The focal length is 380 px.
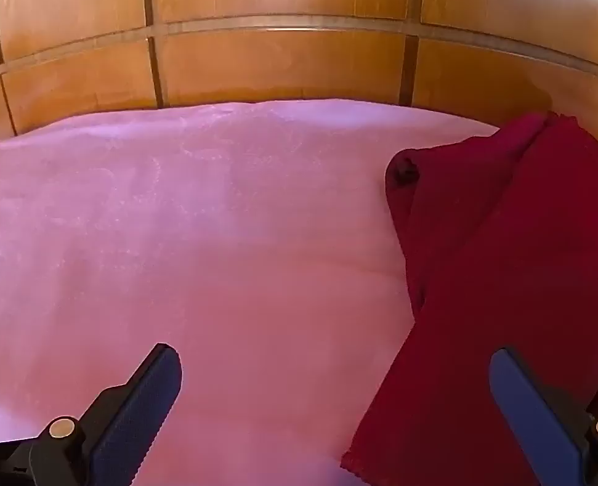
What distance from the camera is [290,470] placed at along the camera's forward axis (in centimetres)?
17.4

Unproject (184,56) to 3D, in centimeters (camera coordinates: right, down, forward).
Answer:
(-17.6, -27.6, 50.2)

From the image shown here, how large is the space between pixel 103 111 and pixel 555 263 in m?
0.678

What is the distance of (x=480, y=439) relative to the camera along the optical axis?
0.132 metres

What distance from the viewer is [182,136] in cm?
44.8

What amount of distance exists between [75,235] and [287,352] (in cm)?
24.5

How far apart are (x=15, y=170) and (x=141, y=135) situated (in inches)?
8.53

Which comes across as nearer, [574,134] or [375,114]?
[574,134]

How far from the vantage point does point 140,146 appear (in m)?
0.440

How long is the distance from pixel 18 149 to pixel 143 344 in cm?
50.4

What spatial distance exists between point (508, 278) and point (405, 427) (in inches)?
4.09

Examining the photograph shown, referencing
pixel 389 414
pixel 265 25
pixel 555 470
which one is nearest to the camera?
pixel 555 470

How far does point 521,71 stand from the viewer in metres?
0.438

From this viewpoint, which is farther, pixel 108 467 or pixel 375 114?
pixel 375 114

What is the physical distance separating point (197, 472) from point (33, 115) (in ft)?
2.398

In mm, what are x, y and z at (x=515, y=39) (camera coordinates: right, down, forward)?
(293, -286, 408)

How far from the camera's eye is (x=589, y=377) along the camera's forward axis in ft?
0.418

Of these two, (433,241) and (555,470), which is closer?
(555,470)

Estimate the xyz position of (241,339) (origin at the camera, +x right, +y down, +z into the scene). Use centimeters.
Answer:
(-3.8, 6.2, 24.1)

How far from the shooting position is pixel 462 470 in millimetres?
126

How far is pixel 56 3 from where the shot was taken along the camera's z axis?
442mm

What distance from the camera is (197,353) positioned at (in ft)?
0.767

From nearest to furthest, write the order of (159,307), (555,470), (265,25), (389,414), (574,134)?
(555,470), (389,414), (159,307), (574,134), (265,25)
